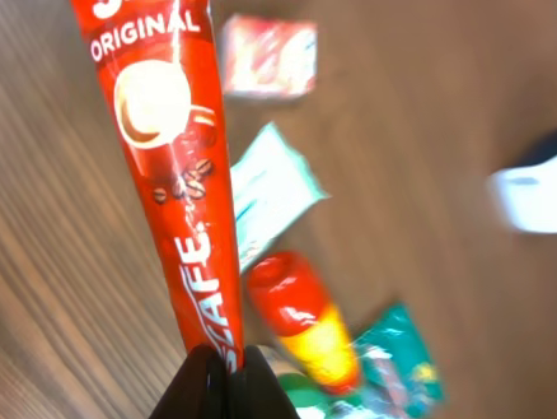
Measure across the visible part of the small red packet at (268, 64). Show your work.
Real size ~ 6.0 cm
Edge pixels: (268, 19), (268, 98)
Size in pixels = 98 - 19 = 79 px
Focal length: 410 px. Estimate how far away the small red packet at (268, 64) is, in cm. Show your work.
Depth = focal length * real size / size in pixels = 410 * 6.0 / 79 = 31.1 cm
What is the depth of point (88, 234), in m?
0.318
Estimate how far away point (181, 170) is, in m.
0.086
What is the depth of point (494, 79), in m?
0.451
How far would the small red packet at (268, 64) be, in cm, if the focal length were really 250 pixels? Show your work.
Depth = focal length * real size / size in pixels = 250 * 6.0 / 79 = 19.0 cm
